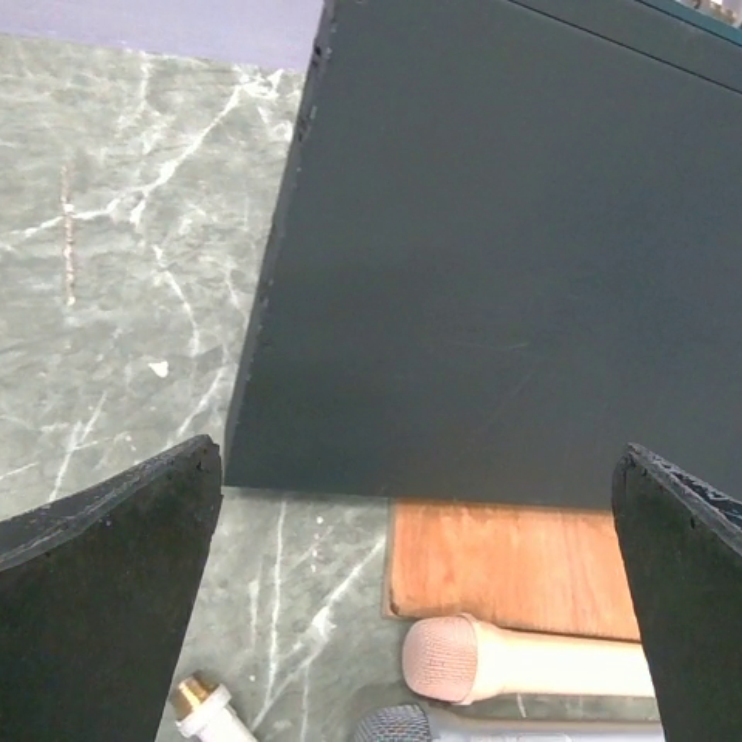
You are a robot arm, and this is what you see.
What advance is still needed to bring the fingertips level with the wooden board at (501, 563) (mm)?
Answer: 100mm.
Which way should the end effector shift to line up with the wooden board, left or right?
Answer: Right.
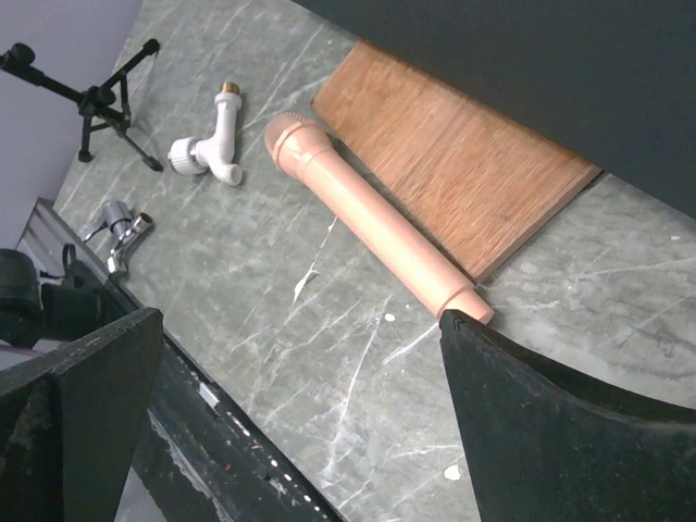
What advance is still needed to bring the fingertips level with the wooden board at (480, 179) (mm)?
Answer: 153mm.
Which way should the end effector shift to line up with the wooden board, left or right?
Answer: Right.
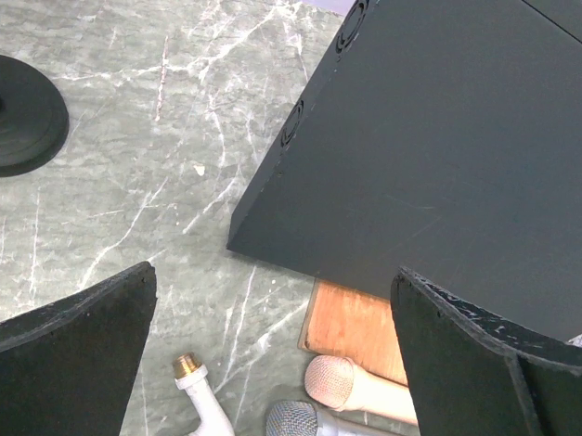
What advance is still needed to bring the fingertips level with the pink microphone at (343, 387) (mm)?
Answer: 34mm.
Which way should the end effector shift to line up with the wooden board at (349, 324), left or right?
Answer: Right.
